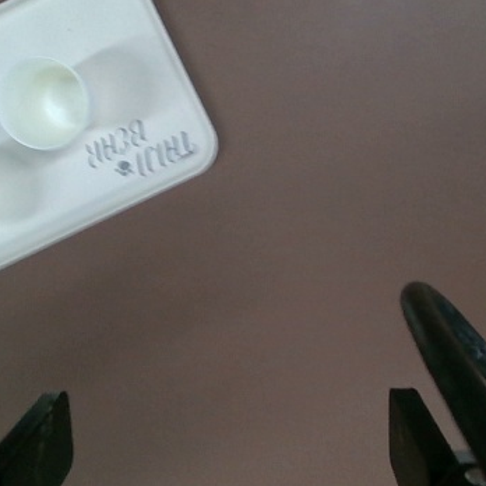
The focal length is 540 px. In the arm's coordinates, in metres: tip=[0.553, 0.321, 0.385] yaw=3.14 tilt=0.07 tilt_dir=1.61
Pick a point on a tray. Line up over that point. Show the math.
Tray: at (116, 17)
Going straight down, the gripper lands at: (248, 189)
Offset right in the image ≈ -0.121 m
Offset up in the image ≈ 0.166 m
Image right, in the arm's axes = (cos(yaw), sin(yaw)) = (cos(3.14), sin(3.14)) = (-1.000, 0.002)
Image up, in the arm's axes = (-sin(yaw), cos(yaw)) = (-0.002, -1.000)
Move = offset right × image right + offset up × image up = -0.121 × (-1.000, 0.002) + 0.166 × (-0.002, -1.000) = (0.121, -0.166) m
New position = tip + move = (0.553, 0.321) + (0.121, -0.166) = (0.674, 0.155) m
Distance to move = √(0.121² + (-0.166)²) = 0.205 m
Lined up before the move (within 0.02 m)? 0.205 ≥ 0.02, so no
